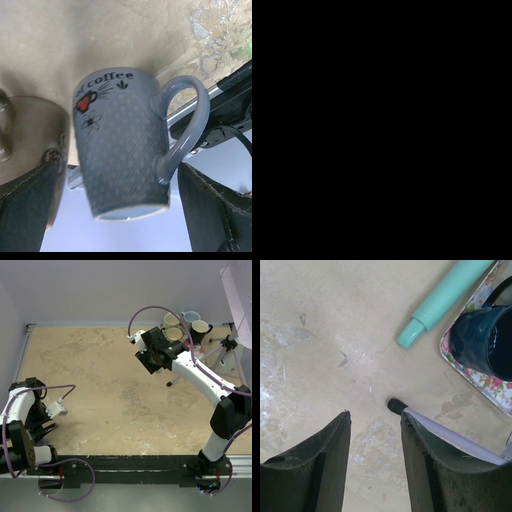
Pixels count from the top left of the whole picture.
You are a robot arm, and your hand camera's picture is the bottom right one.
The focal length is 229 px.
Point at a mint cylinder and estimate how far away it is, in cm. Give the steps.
Pixel: (441, 299)
Edge pixels: (432, 290), (451, 306)
Size in the image = sqrt((451 - 432)^2 + (306 - 290)^2) = 25 px
Real size ≈ 3.1 cm
Distance from the camera = focal length * real size / size in the image = 229 * 3.1 / 25 = 28.4 cm
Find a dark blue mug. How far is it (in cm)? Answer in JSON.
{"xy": [503, 339], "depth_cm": 32.0}
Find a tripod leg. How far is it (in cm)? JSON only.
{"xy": [395, 406], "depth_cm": 31.7}
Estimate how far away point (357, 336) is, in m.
0.293
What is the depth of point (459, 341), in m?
0.298
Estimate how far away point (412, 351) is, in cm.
31.9
